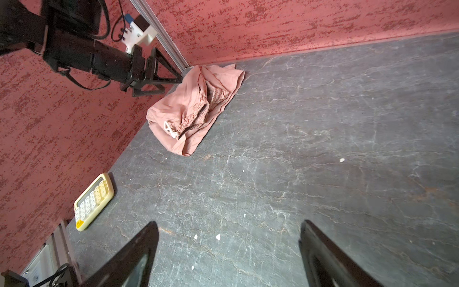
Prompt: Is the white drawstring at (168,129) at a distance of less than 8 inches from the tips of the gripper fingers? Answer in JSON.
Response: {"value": false}

